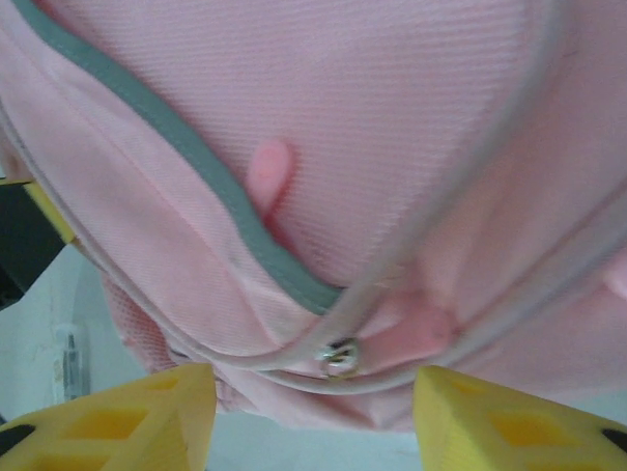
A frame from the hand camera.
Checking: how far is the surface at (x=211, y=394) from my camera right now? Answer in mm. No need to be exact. around 93 mm
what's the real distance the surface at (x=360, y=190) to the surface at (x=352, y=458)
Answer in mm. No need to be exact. around 186 mm
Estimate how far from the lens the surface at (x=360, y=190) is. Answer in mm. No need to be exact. around 108 mm
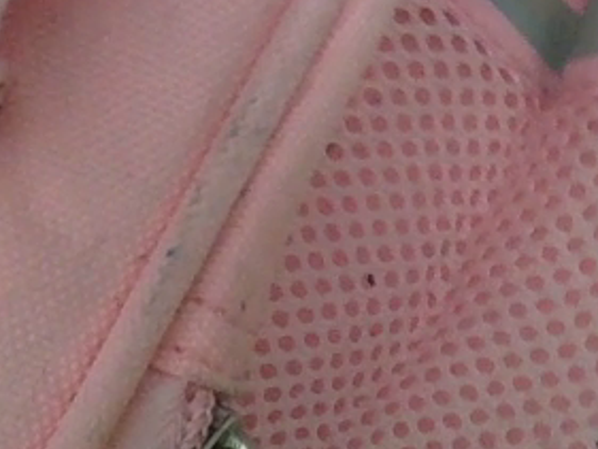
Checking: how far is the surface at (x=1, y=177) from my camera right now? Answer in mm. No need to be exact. around 71 mm
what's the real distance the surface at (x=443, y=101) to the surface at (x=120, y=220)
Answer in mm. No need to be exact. around 39 mm
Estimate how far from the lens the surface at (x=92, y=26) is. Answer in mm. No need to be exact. around 73 mm
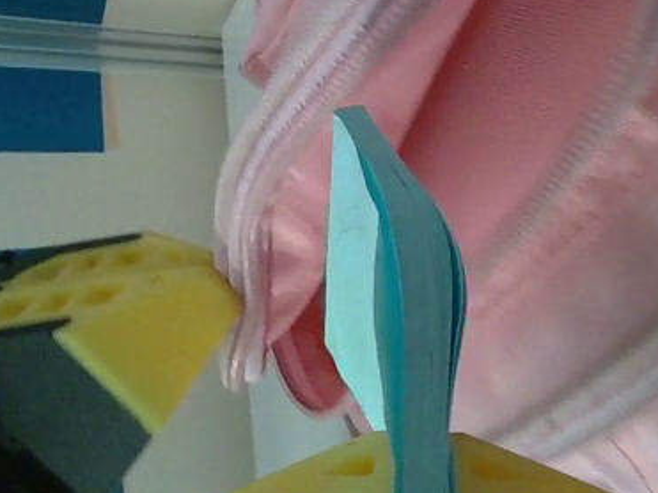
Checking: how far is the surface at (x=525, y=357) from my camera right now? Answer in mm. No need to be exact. around 160 mm
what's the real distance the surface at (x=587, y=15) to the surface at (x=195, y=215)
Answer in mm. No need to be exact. around 766 mm
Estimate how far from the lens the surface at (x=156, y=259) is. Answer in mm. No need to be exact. around 188 mm
